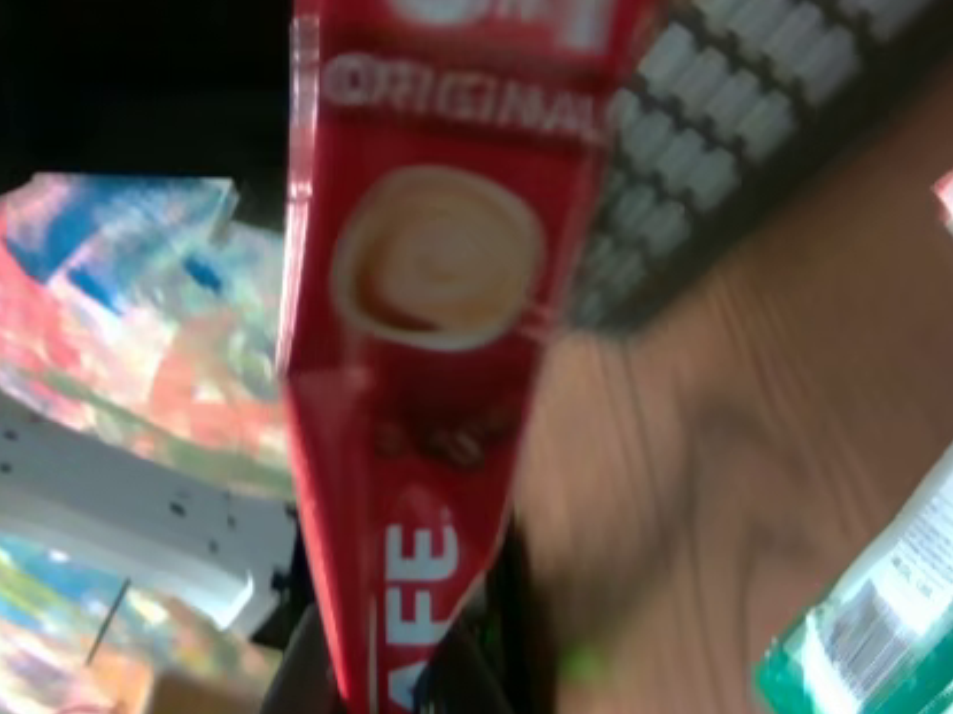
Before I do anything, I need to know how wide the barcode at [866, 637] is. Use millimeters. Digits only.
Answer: 27
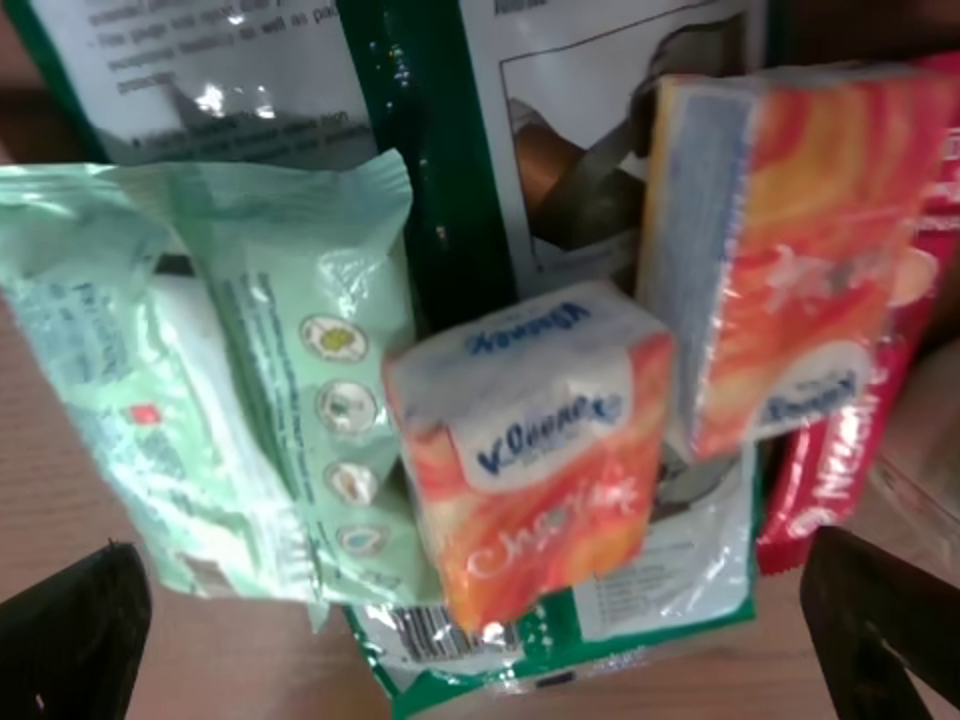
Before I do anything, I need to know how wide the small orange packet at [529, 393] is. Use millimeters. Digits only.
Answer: 52
